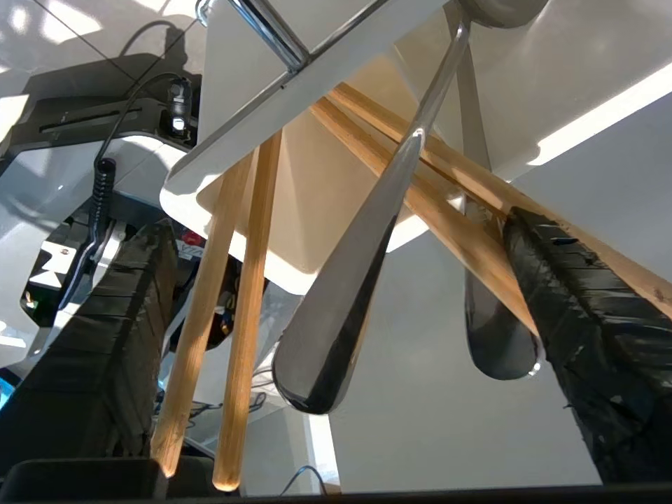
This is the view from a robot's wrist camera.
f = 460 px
What's the camera depth reading for the point at (631, 225) (millimetres)?
Answer:
The camera is 185 mm from the point at (631, 225).
In this image, which is closer: the point at (192, 164) or the point at (45, 262)?
Answer:
The point at (192, 164), I think.
For the log: distance between the point at (640, 73) and the point at (631, 225) (millimetres)?
Answer:
approx 67 mm
